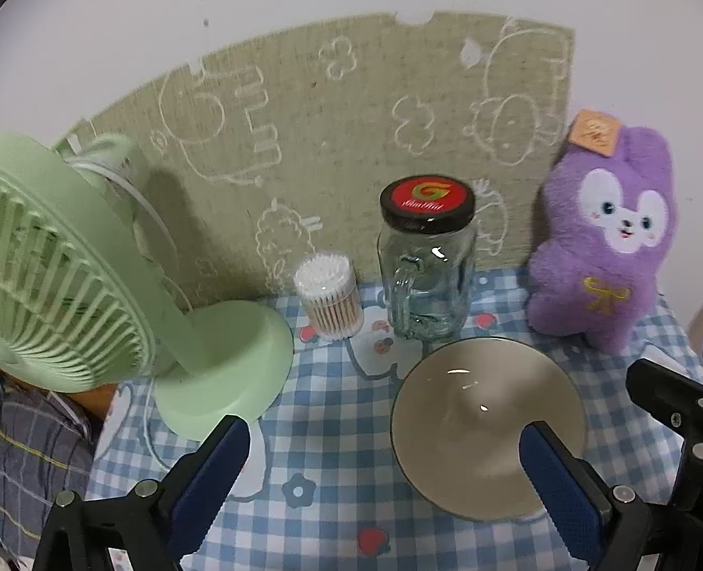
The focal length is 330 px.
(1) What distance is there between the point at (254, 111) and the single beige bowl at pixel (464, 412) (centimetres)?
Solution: 30
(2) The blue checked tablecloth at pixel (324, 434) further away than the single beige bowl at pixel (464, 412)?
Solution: yep
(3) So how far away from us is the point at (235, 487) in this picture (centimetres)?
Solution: 23
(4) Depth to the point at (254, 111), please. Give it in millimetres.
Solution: 252
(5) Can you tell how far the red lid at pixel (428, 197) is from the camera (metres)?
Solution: 0.23
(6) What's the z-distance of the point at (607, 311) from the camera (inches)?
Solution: 9
